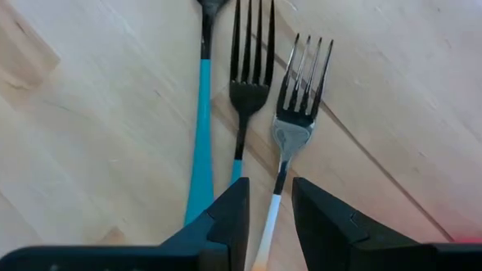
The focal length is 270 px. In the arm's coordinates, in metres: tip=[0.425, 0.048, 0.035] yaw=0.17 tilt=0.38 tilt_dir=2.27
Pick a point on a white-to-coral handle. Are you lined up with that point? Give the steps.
White-to-coral handle: at (269, 223)
Going straight down, the gripper lands at: (285, 178)
Offset right in the image ≈ -0.008 m
Offset up in the image ≈ -0.025 m
Image right, in the arm's axes = (cos(yaw), sin(yaw)) = (cos(0.17), sin(0.17)) = (0.986, 0.169)
Image up, in the arm's axes = (-sin(yaw), cos(yaw)) = (-0.169, 0.986)
Move = offset right · image right + offset up · image up = -0.008 · (0.986, 0.169) + (-0.025) · (-0.169, 0.986) = (-0.004, -0.026) m
Goal = tip + move = (0.425, 0.048) + (-0.004, -0.026) = (0.421, 0.022) m
Distance to move = √((-0.004)² + (-0.026)²) = 0.026 m
Lined up (within 0.02 m)? 0.026 ≥ 0.02, so no
